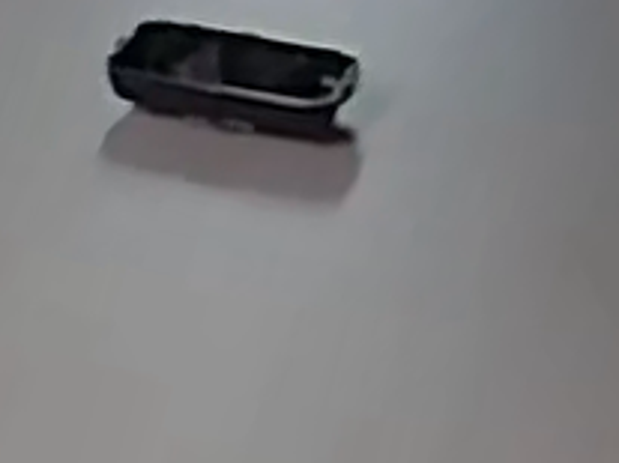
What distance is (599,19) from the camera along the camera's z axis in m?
0.846

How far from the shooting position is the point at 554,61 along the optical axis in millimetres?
848

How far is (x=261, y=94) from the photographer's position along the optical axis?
30.32 inches

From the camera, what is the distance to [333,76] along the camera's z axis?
0.776 meters

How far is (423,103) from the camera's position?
2.723ft

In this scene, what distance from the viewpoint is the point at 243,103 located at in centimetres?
77.3
